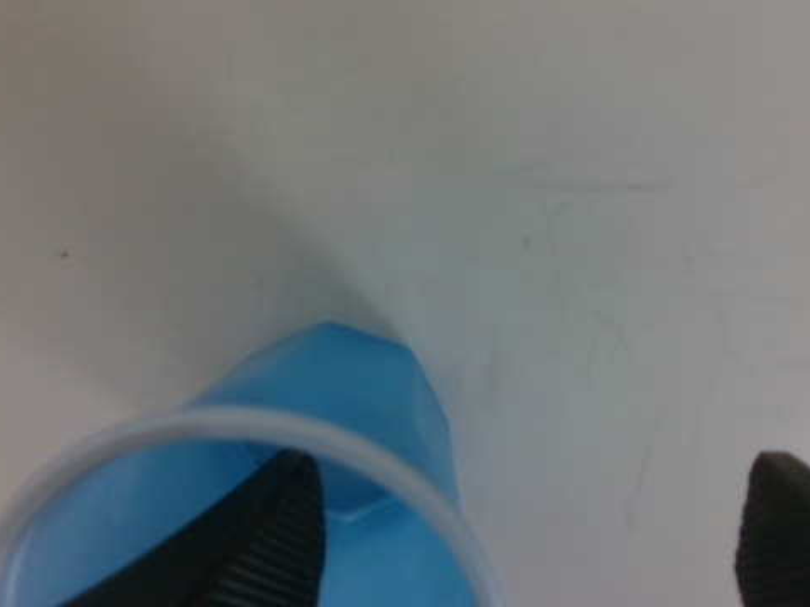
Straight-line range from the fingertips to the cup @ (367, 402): 1.9 in.
